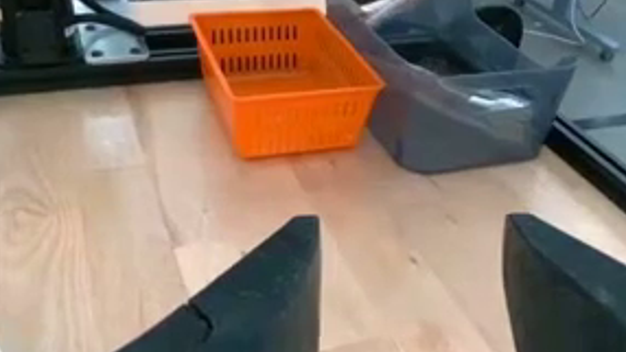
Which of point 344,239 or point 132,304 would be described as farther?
point 344,239

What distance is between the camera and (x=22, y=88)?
550mm

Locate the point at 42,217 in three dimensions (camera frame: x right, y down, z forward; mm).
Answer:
(-162, 24, 433)

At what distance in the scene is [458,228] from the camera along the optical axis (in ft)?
1.50

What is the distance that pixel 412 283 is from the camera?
0.41 metres

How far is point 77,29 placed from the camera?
58.7 cm

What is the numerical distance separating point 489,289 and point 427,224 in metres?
0.07

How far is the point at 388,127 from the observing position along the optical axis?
51.5 centimetres

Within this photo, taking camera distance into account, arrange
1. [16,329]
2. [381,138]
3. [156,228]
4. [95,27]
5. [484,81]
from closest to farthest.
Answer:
1. [16,329]
2. [156,228]
3. [484,81]
4. [381,138]
5. [95,27]

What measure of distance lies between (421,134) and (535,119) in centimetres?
8.8

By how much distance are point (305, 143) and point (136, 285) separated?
16.6 cm

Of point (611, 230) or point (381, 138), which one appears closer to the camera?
point (611, 230)

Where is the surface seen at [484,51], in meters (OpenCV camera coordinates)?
(0.150, -0.109, 0.604)

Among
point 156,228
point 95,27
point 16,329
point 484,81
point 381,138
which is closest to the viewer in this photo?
point 16,329

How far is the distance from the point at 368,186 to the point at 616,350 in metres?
0.41

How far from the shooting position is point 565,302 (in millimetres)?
82

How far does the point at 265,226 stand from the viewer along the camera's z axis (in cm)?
44.4

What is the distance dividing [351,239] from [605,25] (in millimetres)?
3176

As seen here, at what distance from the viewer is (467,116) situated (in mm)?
487

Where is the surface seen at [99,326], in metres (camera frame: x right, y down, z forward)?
(-0.107, 0.075, 0.365)

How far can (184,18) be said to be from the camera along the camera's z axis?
0.68 metres

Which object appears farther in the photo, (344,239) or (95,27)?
(95,27)

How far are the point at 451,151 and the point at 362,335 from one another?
177mm
